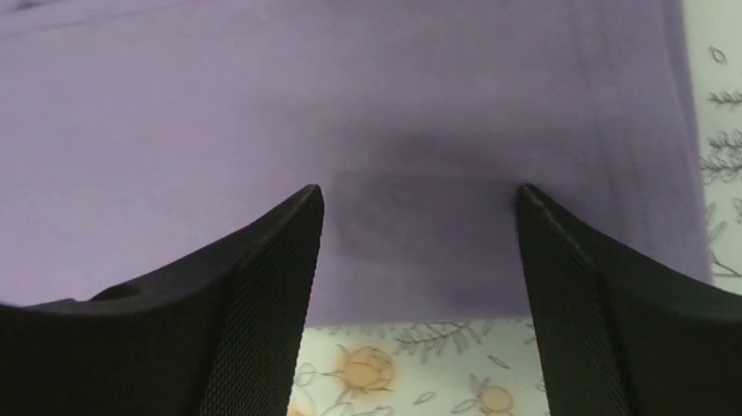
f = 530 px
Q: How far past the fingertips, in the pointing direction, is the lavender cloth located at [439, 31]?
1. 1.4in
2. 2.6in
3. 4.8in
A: 1.
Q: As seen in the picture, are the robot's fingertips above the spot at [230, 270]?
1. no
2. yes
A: 2.
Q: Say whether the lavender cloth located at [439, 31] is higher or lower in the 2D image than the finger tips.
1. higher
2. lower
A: 1.
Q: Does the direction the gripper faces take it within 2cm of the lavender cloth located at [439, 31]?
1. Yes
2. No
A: 2.
